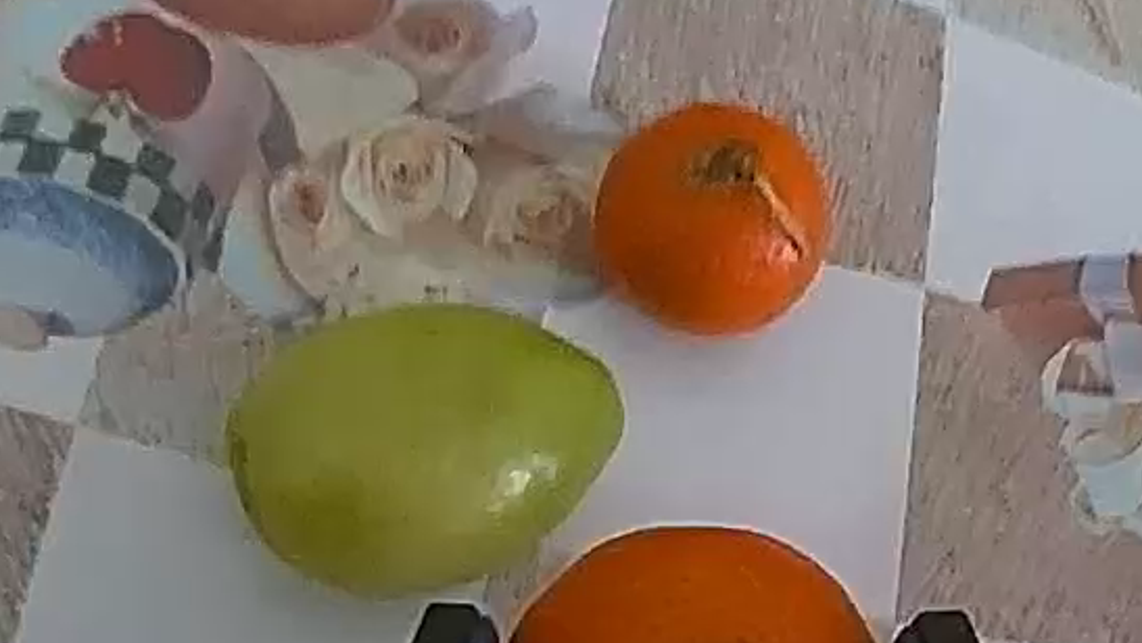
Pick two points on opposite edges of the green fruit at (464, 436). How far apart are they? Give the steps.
True span ≈ 5.3 cm
Edges: (237, 487), (618, 403)
Apparent span = √((618 - 237)² + (487 - 403)²) = 390 px
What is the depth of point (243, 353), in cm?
19.1
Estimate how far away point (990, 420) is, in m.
0.225
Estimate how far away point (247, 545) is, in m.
0.180
